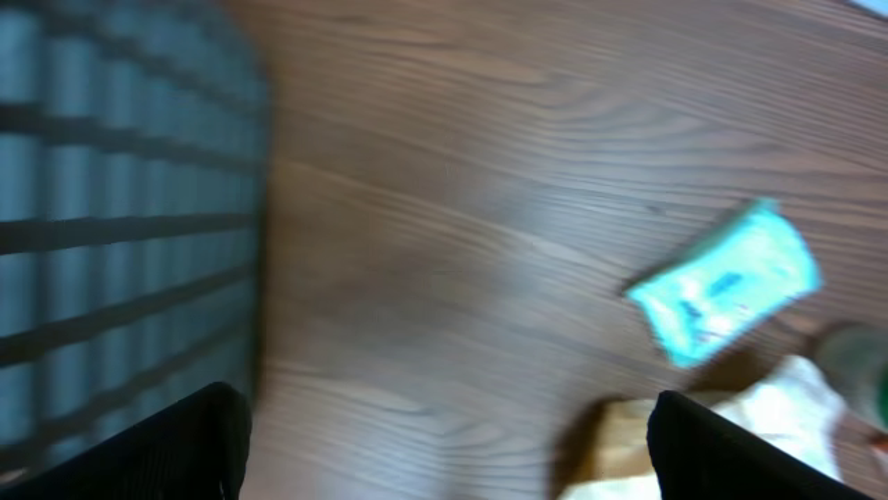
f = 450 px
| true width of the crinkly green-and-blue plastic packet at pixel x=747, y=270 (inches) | 2.7 |
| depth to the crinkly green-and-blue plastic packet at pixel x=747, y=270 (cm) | 32.6 |
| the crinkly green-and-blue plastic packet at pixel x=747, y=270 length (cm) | 12.6 |
